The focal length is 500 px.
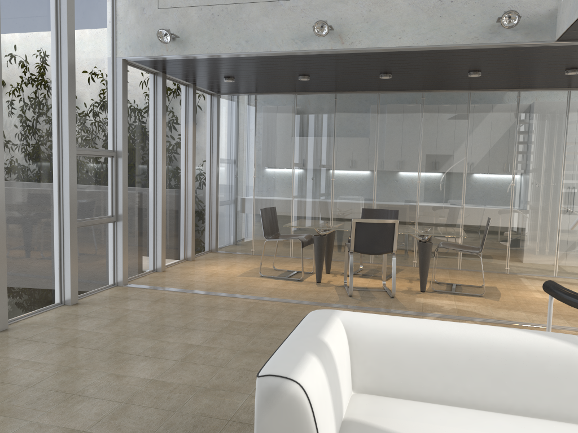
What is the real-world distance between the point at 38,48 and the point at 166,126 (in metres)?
2.46

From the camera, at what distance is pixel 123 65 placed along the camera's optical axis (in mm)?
5813

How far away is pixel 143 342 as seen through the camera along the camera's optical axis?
13.6 ft

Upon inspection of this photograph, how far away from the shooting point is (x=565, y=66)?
18.5 feet

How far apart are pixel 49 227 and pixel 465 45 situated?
14.5 feet

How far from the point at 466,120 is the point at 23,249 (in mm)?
6077

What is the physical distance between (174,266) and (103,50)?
123 inches

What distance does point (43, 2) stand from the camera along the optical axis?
4.74m

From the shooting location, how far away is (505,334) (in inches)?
92.8

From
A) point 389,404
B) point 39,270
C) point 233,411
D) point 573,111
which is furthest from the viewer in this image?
point 573,111

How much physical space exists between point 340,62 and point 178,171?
3035mm

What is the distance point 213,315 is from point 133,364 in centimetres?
134

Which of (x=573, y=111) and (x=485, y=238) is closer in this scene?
(x=485, y=238)

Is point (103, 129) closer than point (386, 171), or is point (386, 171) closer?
point (103, 129)

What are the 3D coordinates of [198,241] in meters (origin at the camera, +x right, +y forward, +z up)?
(-1.49, 8.27, -0.42)

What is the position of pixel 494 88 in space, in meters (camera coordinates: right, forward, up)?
(2.95, 7.18, 1.83)

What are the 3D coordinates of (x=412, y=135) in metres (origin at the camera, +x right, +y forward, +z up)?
(1.88, 7.63, 1.24)

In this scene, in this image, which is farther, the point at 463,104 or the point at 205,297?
the point at 463,104

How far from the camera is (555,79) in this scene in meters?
6.40

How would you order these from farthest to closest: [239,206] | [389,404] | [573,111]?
[239,206]
[573,111]
[389,404]

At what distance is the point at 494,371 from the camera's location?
229 cm

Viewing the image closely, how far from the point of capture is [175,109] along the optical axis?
7298mm

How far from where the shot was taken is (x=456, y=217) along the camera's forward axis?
7.59 m
